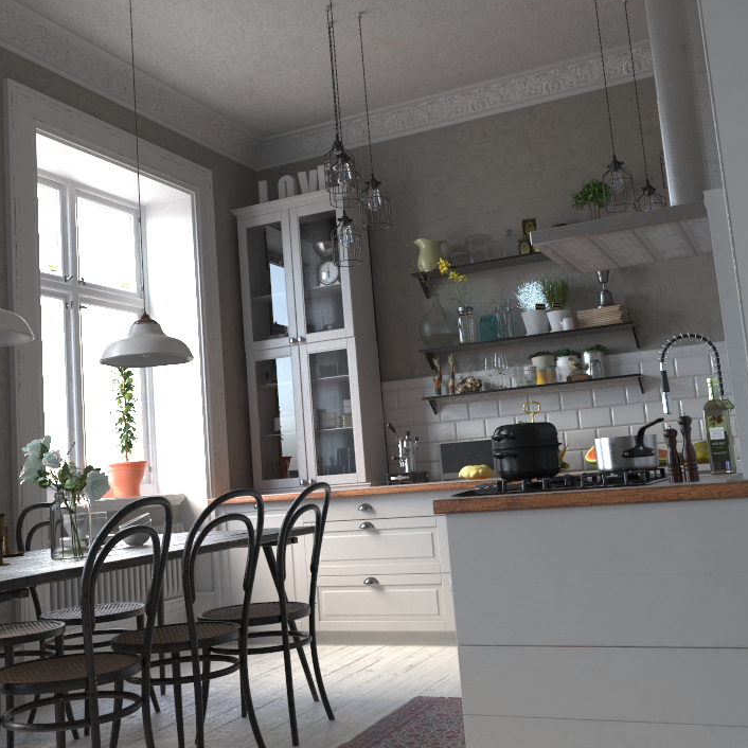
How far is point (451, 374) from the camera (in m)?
5.822
